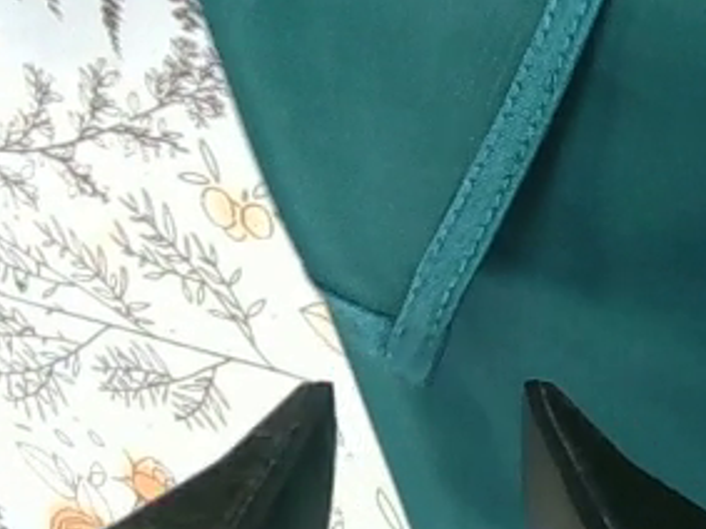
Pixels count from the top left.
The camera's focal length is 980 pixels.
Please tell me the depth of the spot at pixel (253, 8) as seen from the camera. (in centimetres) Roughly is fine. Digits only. 17
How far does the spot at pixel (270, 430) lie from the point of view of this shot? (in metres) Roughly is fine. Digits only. 0.12
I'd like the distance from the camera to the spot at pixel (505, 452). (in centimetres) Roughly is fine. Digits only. 19
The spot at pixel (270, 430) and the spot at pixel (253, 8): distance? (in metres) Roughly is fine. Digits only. 0.08
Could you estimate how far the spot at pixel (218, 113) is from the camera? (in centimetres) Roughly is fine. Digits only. 20
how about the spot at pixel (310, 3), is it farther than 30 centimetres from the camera No
